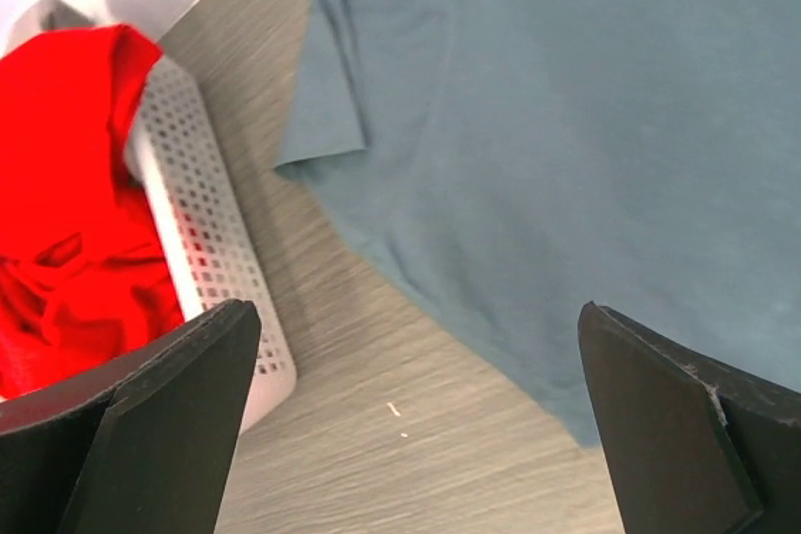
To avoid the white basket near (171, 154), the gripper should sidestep right.
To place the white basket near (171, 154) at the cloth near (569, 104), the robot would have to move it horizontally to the right in the image.
